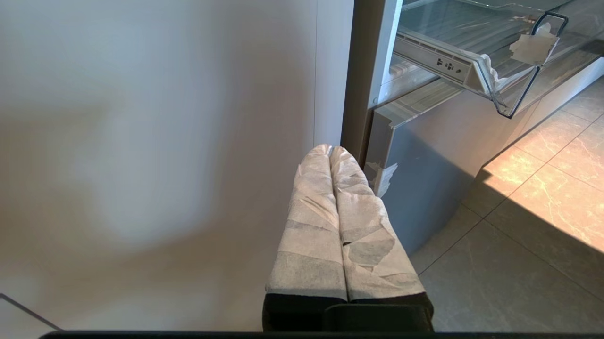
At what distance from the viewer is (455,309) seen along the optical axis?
1039 millimetres

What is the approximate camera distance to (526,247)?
3.902 ft

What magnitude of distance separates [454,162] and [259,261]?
22.46 inches

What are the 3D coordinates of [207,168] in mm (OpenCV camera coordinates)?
(-122, -6, 404)

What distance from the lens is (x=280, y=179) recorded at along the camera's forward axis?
52.1cm

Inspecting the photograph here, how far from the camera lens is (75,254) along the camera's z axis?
0.406 meters

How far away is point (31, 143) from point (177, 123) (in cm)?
13.2

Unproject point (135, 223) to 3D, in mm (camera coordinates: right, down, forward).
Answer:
(-220, 67, 406)

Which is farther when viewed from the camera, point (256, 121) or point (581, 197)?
point (581, 197)

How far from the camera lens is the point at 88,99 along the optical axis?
0.282 m

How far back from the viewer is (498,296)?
106.7 cm

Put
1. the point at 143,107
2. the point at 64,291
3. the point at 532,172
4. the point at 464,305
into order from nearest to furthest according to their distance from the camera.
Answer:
1. the point at 143,107
2. the point at 64,291
3. the point at 464,305
4. the point at 532,172

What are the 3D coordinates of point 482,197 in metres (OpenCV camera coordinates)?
(0.819, 0.105, 1.359)

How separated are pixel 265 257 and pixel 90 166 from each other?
1.278 feet

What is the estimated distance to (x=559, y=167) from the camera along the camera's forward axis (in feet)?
4.763

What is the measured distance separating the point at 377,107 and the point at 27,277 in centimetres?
58.1

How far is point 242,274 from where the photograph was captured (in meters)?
0.625

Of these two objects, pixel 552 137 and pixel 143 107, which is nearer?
pixel 143 107

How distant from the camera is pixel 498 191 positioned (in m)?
1.375

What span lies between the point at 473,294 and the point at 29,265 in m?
1.225

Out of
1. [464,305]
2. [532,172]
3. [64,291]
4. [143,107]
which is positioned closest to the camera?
[143,107]

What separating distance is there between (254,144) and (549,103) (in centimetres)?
166.3

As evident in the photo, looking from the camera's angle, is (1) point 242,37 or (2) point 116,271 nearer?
(1) point 242,37
